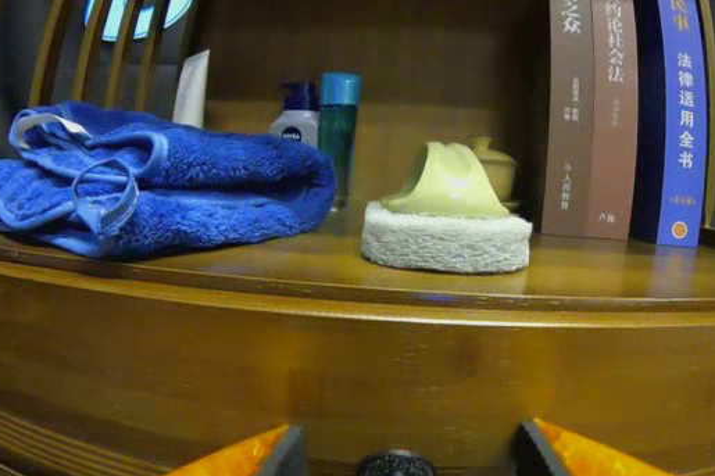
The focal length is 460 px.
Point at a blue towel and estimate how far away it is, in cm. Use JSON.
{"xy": [131, 186], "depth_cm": 13.0}
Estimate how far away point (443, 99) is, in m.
0.467
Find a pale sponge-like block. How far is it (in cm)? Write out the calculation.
Position in the image: (458, 244)
Endpoints: (363, 232), (527, 248)
Size in pixels = sqrt((527 - 363)^2 + (248 - 232)^2) = 165 px
Real size ≈ 6.8 cm
Distance = focal length * real size / size in pixels = 460 * 6.8 / 165 = 19.0 cm
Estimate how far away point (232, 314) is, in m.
0.131
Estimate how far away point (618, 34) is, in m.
0.301
